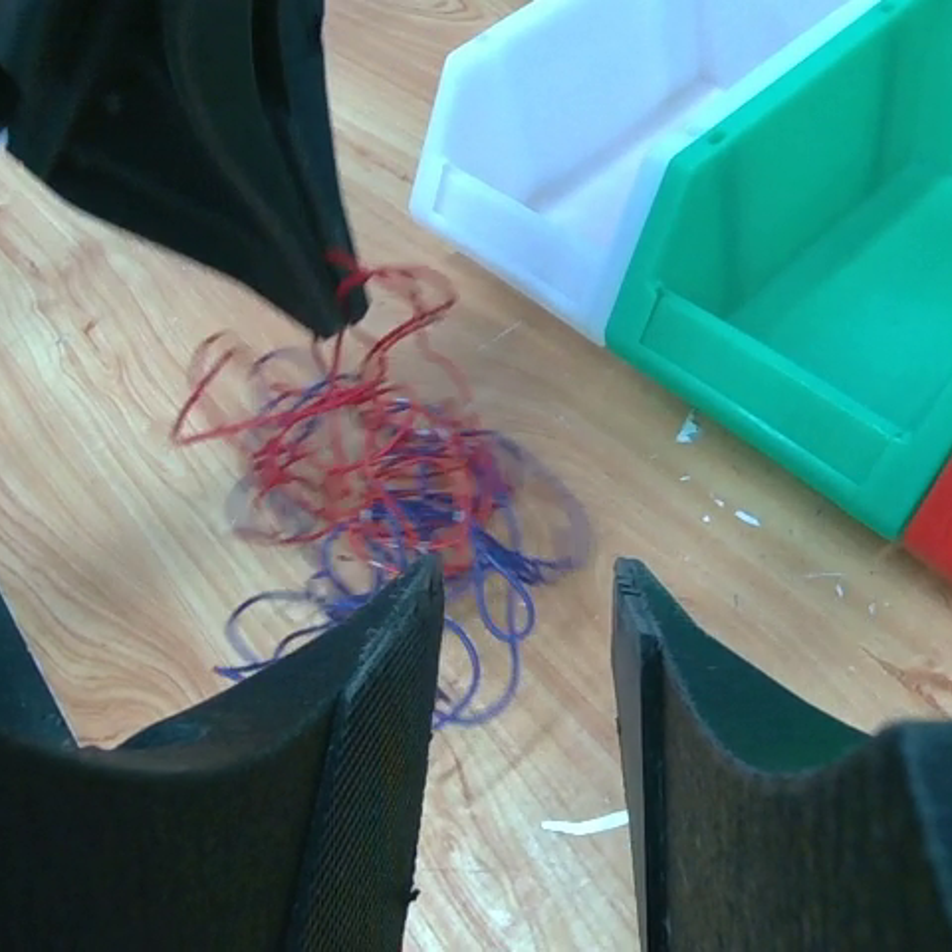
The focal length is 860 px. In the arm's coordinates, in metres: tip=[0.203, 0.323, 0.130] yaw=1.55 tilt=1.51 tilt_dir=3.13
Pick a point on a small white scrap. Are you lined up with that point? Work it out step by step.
Small white scrap: pixel (574, 832)
Where the gripper would land if it went straight down: (616, 786)
Gap right in the image ≈ -0.013 m
Gap up in the image ≈ -0.012 m
Image right, in the arm's axes = (cos(yaw), sin(yaw)) = (cos(1.55), sin(1.55)) = (0.021, 1.000)
Image up, in the arm's axes = (-sin(yaw), cos(yaw)) = (-1.000, 0.021)
Move = gap right * image right + gap up * image up = -0.013 * (0.021, 1.000) + (-0.012) * (-1.000, 0.021) = (0.012, -0.013) m
Goal = tip + move = (0.203, 0.323) + (0.012, -0.013) = (0.215, 0.310) m
Distance to move = sqrt(0.012^2 + (-0.013)^2) = 0.018 m
Lined up (within 0.02 m)? 0.018 < 0.02, so yes
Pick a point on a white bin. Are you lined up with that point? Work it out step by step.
White bin: pixel (586, 88)
Where the gripper would land if it went straight down: (616, 786)
Gap right in the image ≈ 0.002 m
Gap up in the image ≈ 0.291 m
Image right, in the arm's axes = (cos(yaw), sin(yaw)) = (cos(1.55), sin(1.55)) = (0.021, 1.000)
Image up, in the arm's axes = (-sin(yaw), cos(yaw)) = (-1.000, 0.021)
Move = gap right * image right + gap up * image up = 0.002 * (0.021, 1.000) + 0.291 * (-1.000, 0.021) = (-0.291, 0.008) m
Goal = tip + move = (0.203, 0.323) + (-0.291, 0.008) = (-0.088, 0.331) m
Distance to move = sqrt((-0.291)^2 + 0.008^2) = 0.291 m
Lined up (within 0.02 m)? 0.291 >= 0.02, so no
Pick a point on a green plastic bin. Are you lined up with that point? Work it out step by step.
Green plastic bin: pixel (883, 217)
Where the gripper would land if it went straight down: (616, 786)
Gap right in the image ≈ 0.119 m
Gap up in the image ≈ 0.218 m
Image right, in the arm's axes = (cos(yaw), sin(yaw)) = (cos(1.55), sin(1.55)) = (0.021, 1.000)
Image up, in the arm's axes = (-sin(yaw), cos(yaw)) = (-1.000, 0.021)
Move = gap right * image right + gap up * image up = 0.119 * (0.021, 1.000) + 0.218 * (-1.000, 0.021) = (-0.216, 0.124) m
Goal = tip + move = (0.203, 0.323) + (-0.216, 0.124) = (-0.013, 0.447) m
Distance to move = sqrt((-0.216)^2 + 0.124^2) = 0.249 m
Lined up (within 0.02 m)? 0.249 >= 0.02, so no
